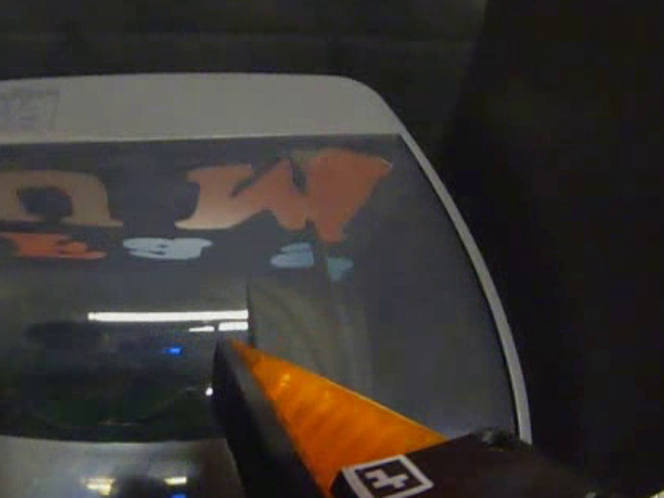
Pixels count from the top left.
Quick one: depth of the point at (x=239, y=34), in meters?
0.570 meters, roughly.
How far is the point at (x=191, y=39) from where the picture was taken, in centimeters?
Approximately 55.5 centimeters.
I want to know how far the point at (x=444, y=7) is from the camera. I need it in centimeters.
It's 62.4 centimeters away.
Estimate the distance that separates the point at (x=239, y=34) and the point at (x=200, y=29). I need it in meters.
0.049 meters or so.
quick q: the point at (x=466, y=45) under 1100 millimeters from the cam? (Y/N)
Y
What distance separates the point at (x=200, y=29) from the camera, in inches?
21.6 inches from the camera.
